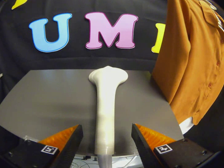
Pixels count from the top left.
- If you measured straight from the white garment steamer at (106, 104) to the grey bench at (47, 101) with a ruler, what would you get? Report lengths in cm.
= 16.1
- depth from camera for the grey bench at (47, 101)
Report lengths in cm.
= 22.6
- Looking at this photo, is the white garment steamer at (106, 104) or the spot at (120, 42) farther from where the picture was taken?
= spot at (120, 42)
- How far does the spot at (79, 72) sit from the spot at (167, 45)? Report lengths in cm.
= 30.4
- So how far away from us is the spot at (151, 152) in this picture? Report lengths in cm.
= 6.7
